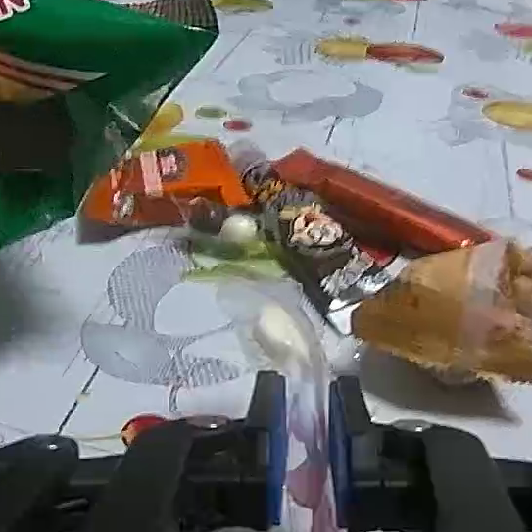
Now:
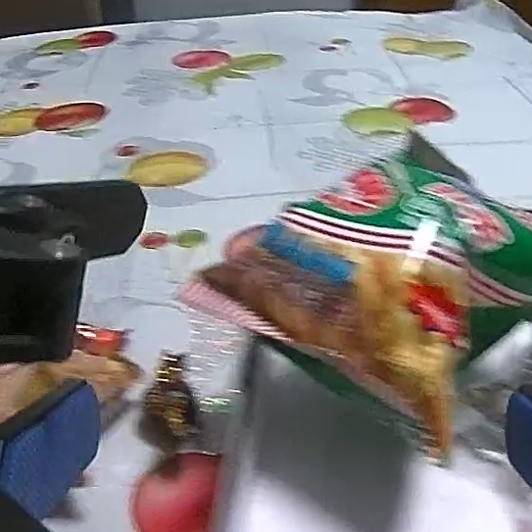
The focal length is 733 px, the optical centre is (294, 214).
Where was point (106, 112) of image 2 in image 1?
[442, 56]
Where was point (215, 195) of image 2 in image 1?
out of view
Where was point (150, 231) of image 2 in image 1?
[526, 167]
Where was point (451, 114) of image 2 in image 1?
out of view
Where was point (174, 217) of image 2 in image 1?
out of view
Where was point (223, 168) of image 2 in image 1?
out of view
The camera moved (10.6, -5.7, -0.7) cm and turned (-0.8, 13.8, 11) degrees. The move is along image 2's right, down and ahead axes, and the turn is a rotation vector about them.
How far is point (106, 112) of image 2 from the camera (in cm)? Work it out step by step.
Same point in image 1: (442, 56)
Lens distortion: too large to triangulate
Depth: about 57.2 cm
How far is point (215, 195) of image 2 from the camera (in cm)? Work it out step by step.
Same point in image 1: out of view, so can't triangulate
Depth: about 45.1 cm
